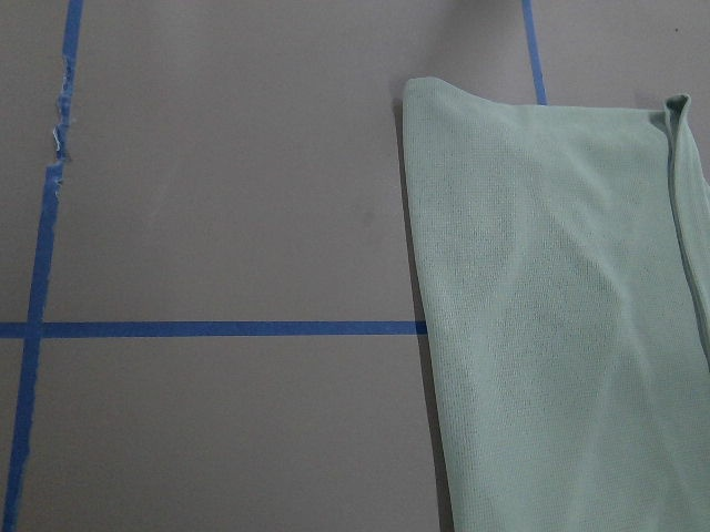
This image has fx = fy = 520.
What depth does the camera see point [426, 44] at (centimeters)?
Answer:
45.9 centimeters
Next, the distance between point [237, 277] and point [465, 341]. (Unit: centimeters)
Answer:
17.3 centimeters
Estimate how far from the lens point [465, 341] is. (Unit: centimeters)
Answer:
38.5 centimeters
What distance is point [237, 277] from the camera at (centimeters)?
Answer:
36.0 centimeters
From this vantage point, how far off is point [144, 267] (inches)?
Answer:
13.7 inches
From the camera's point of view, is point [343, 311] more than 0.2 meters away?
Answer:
yes
